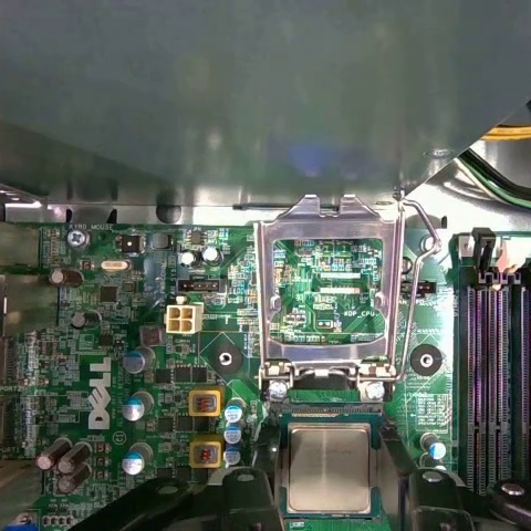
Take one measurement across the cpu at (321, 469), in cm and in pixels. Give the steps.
Real size ≈ 2.8 cm
Endpoints: (289, 469), (370, 469)
Apparent size = 370 - 289 = 81 px
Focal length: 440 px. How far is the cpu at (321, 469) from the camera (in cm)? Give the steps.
Depth = focal length * real size / apparent size = 440 * 2.8 / 81 = 15.2 cm
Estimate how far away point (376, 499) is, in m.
0.155
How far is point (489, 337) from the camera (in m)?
0.163
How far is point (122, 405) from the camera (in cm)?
16.0
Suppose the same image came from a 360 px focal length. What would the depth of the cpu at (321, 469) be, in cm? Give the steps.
Depth = focal length * real size / apparent size = 360 * 2.8 / 81 = 12.4 cm
